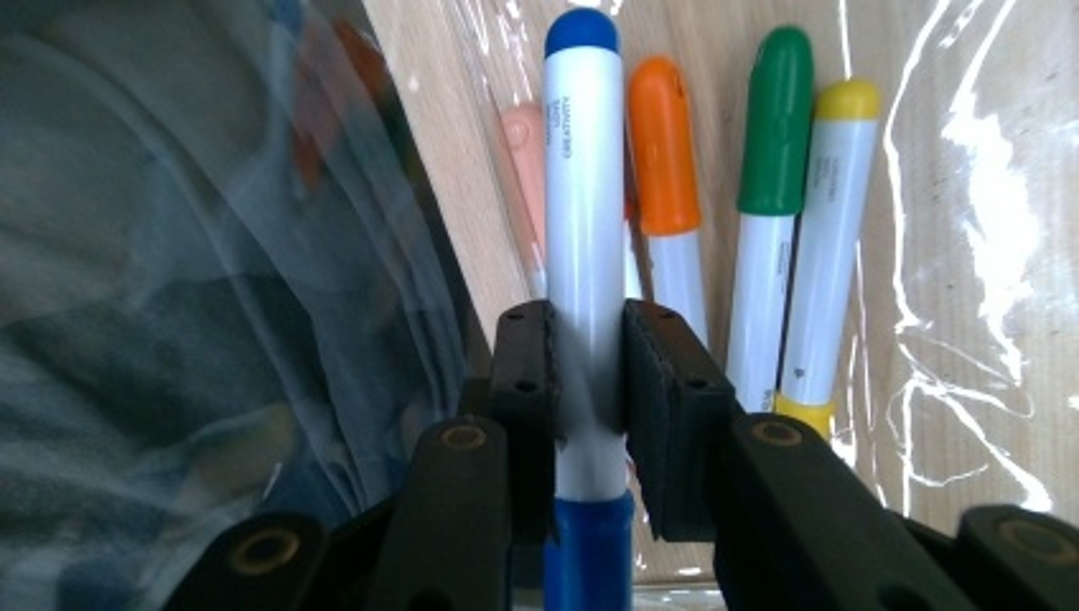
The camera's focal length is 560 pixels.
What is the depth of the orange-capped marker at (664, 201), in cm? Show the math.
True size ~ 1.5 cm
Endpoints: (641, 204), (696, 197)
Apparent size = sqrt((696 - 641)**2 + (204 - 197)**2) = 55 px
Distance from the camera = focal length * true size / apparent size = 560 * 1.5 / 55 = 15.3 cm
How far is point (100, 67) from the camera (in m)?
0.20
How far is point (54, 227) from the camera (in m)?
0.18
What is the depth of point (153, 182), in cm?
19.8
